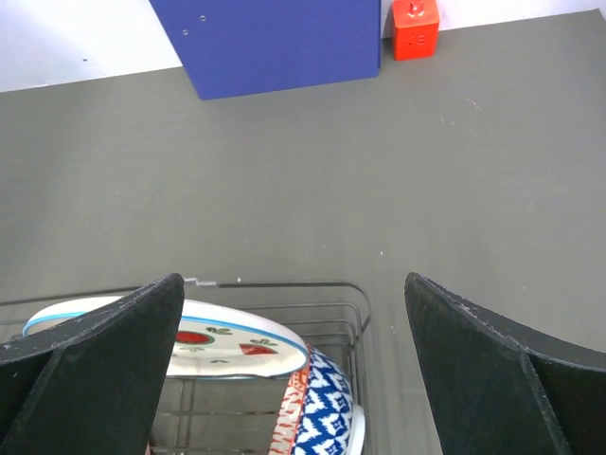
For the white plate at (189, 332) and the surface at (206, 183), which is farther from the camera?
surface at (206, 183)
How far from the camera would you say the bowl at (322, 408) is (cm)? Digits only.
24.3
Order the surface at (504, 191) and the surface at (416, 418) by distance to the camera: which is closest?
surface at (416, 418)
